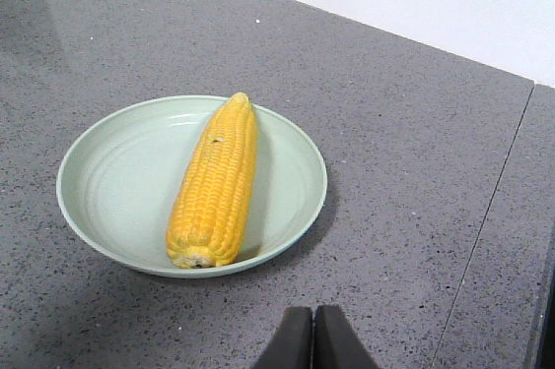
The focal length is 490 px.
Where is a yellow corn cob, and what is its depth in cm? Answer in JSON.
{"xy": [209, 215], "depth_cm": 31.1}
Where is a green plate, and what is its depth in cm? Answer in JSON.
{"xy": [121, 172], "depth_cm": 38.2}
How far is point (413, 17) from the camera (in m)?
0.60
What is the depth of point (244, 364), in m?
0.29
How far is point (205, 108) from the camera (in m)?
0.43
